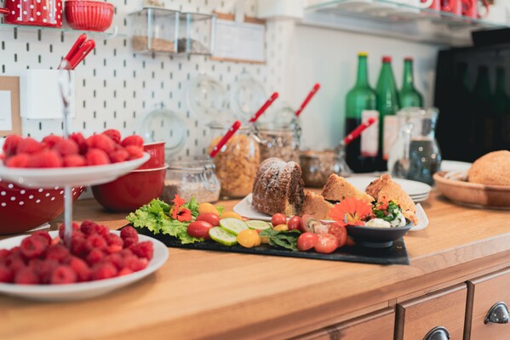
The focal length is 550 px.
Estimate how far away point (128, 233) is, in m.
0.91
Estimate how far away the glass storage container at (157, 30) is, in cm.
149.0
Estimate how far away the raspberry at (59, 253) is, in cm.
78.7
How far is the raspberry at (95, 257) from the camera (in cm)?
79.7
